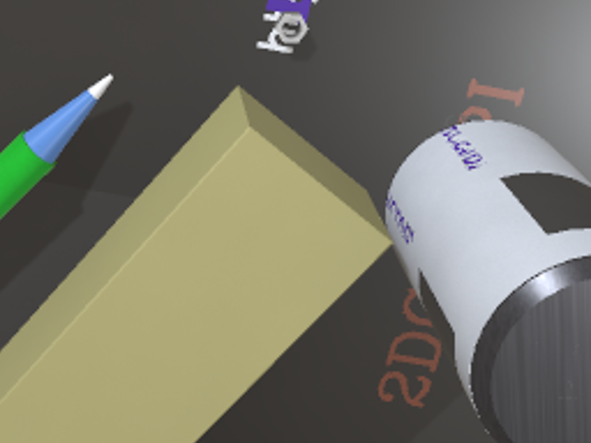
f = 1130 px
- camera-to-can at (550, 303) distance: 301 millimetres
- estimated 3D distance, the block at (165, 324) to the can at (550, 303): 130 millimetres
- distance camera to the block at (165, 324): 374 millimetres
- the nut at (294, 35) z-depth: 387 millimetres
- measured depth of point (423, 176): 388 millimetres
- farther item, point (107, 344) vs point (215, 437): point (215, 437)
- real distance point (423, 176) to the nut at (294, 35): 64 millimetres
